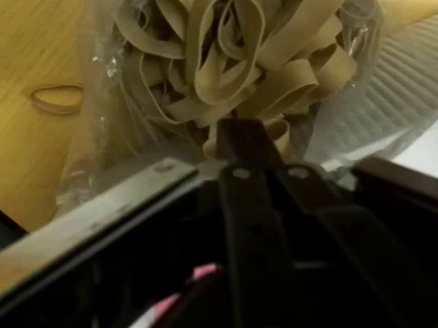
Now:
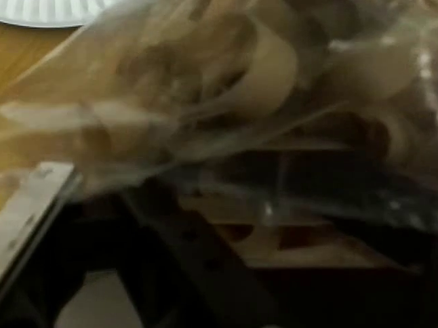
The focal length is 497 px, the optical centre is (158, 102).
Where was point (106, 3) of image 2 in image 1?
out of view
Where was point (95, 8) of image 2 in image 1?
out of view
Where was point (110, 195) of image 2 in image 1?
on the gripper
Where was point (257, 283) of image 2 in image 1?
on the gripper
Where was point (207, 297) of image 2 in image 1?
on the gripper
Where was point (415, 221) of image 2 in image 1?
on the gripper
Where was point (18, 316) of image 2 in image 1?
on the gripper
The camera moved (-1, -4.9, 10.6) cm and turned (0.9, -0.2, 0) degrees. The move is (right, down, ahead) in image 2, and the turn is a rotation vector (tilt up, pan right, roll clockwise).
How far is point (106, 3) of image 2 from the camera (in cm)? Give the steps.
Match in image 1: out of view, so can't triangulate
Depth ≈ 26.4 cm
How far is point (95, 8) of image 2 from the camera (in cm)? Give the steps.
Match in image 1: out of view, so can't triangulate
Depth ≈ 26.4 cm
